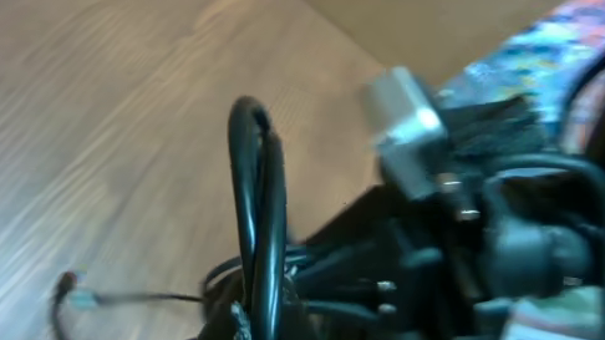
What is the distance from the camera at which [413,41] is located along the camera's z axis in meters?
0.79

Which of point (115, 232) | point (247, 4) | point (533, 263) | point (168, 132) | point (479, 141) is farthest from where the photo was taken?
point (247, 4)

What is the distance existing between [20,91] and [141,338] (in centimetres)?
30.6

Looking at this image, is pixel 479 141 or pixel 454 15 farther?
pixel 454 15

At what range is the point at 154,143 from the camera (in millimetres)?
500

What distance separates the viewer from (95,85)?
1.586 feet

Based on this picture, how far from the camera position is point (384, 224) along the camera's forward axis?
0.632 feet

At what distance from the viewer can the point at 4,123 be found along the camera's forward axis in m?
0.41

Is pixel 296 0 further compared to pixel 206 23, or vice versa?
pixel 296 0

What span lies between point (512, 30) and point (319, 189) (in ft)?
1.45

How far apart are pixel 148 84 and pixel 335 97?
33.3cm

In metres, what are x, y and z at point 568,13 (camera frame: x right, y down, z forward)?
(0.442, -0.263, 0.697)

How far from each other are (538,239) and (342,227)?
84 millimetres

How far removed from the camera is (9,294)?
361 mm

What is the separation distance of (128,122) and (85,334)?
244 millimetres

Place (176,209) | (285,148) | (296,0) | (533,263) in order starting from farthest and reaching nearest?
1. (296,0)
2. (285,148)
3. (176,209)
4. (533,263)

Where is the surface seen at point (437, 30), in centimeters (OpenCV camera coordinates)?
(24.7, -25.7, 75.5)

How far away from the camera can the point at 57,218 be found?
40.6 cm

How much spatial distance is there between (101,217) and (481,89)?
0.75m

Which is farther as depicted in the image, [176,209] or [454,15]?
[454,15]

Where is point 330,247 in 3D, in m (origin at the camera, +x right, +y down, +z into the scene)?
(0.013, 0.038, 0.205)

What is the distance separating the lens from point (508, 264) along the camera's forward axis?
7.09 inches

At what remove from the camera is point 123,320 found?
0.41m
